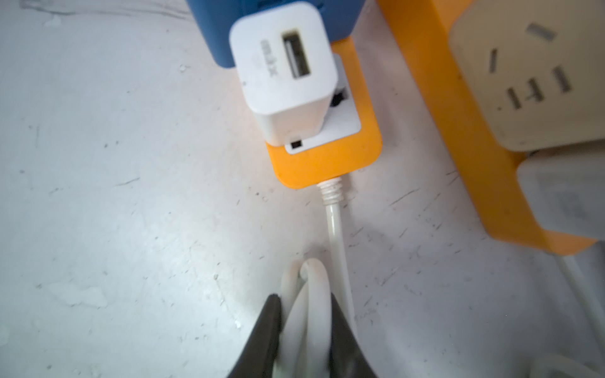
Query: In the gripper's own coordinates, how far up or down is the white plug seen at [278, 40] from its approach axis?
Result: Up by 9.6 cm
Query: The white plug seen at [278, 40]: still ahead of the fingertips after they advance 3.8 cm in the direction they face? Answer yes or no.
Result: No
